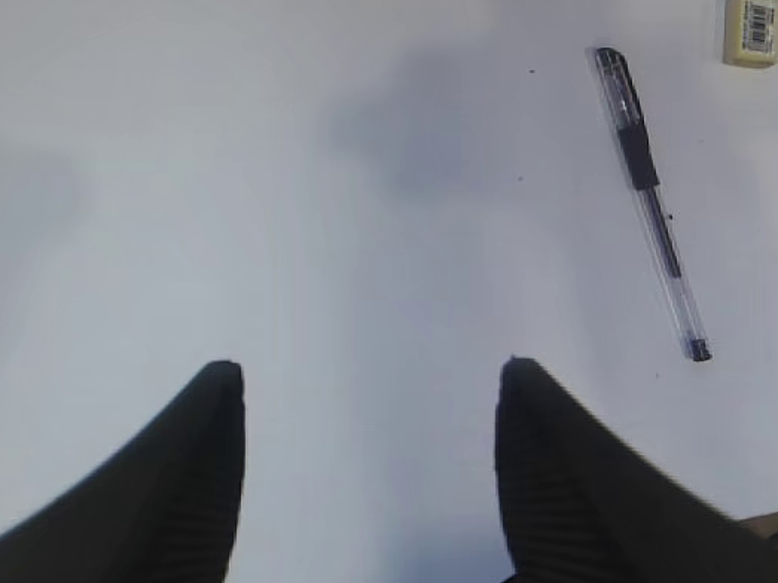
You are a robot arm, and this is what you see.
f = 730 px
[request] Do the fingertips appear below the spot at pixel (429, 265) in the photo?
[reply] Yes.
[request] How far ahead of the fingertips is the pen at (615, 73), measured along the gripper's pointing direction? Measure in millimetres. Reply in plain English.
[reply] The approach depth from the fingertips to the pen at (615, 73) is about 244 mm.
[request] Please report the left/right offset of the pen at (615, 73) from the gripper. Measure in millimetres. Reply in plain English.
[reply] The side offset from the fingertips to the pen at (615, 73) works out to 116 mm to the right.
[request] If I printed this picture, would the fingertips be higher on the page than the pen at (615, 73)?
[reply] No.
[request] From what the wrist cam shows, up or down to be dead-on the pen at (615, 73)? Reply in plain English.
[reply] To face the pen at (615, 73) head-on, the arm should shift in its camera frame up.
